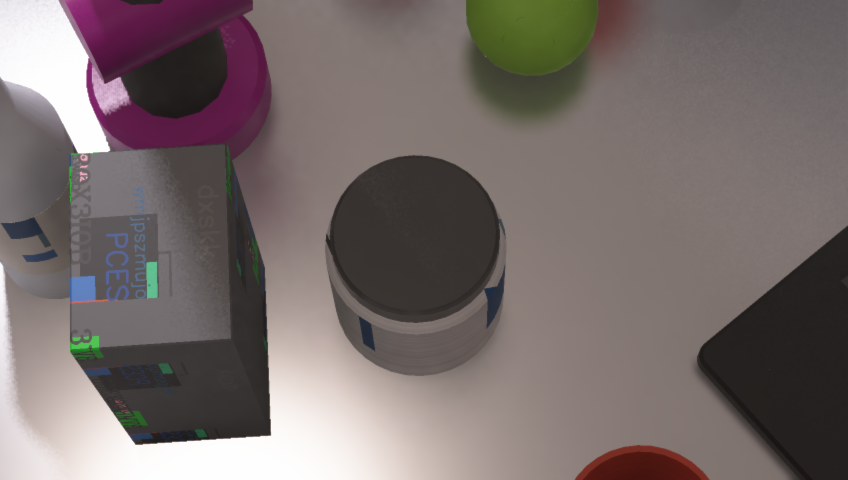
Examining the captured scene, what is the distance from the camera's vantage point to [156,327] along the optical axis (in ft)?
2.622

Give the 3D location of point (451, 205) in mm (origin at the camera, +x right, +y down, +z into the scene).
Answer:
(13, -16, 890)

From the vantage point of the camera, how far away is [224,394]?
0.877 m

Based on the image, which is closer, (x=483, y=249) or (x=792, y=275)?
(x=483, y=249)

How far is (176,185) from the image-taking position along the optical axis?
0.820 m

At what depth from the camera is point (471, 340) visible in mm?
932

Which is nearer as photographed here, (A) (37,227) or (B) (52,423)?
(A) (37,227)

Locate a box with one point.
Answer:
(169, 293)

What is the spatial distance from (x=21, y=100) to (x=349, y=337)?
0.216 meters

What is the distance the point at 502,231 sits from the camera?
35.65 inches

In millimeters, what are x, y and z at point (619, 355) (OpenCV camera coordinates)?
(99, 58, 967)

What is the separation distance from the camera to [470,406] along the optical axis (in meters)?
0.960

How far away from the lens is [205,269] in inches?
31.79

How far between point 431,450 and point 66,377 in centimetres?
18.9

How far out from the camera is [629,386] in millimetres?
962

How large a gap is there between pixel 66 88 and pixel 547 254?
0.273m

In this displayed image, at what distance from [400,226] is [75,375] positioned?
200 millimetres

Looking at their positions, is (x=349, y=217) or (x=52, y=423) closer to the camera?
(x=349, y=217)
